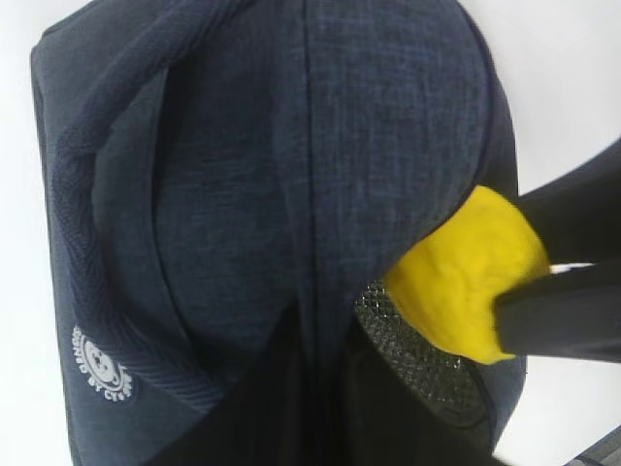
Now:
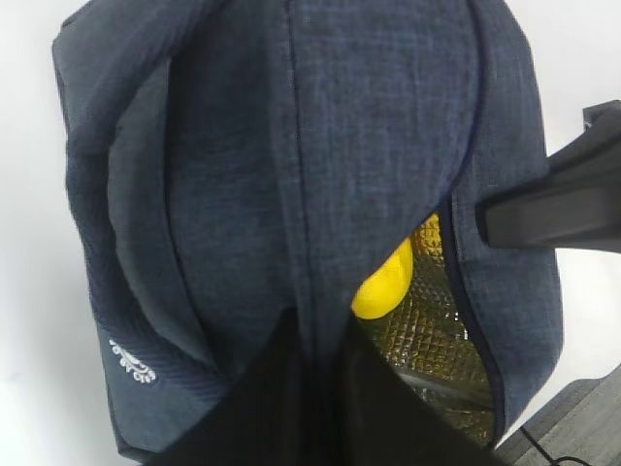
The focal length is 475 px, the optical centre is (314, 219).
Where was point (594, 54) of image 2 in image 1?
out of view
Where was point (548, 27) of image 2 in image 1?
out of view
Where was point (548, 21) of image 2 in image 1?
out of view
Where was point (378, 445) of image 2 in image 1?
on the gripper
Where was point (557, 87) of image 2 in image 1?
out of view
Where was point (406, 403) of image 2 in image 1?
on the gripper
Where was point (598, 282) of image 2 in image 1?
out of view
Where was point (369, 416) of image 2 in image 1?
on the gripper
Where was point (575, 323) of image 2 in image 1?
out of view
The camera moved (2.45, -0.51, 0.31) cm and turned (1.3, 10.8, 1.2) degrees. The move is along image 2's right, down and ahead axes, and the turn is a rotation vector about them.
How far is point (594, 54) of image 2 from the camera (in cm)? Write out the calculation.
Match in image 1: out of view, so can't triangulate
Depth by eye ≈ 37.3 cm
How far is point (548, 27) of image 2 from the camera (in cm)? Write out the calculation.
Match in image 1: out of view, so can't triangulate
Depth by eye ≈ 35.4 cm
